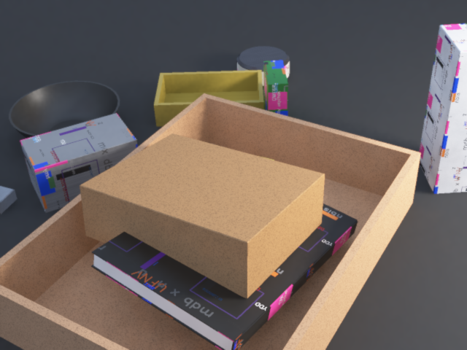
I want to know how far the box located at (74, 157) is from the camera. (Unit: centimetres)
Roughly 79.4cm.
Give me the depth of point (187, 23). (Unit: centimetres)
Roughly 126.2cm.
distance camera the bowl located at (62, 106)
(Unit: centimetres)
Roughly 99.4cm.
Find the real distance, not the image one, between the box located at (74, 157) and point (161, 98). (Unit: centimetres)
Roughly 23.3cm.
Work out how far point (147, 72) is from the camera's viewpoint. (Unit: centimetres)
Roughly 110.7cm.
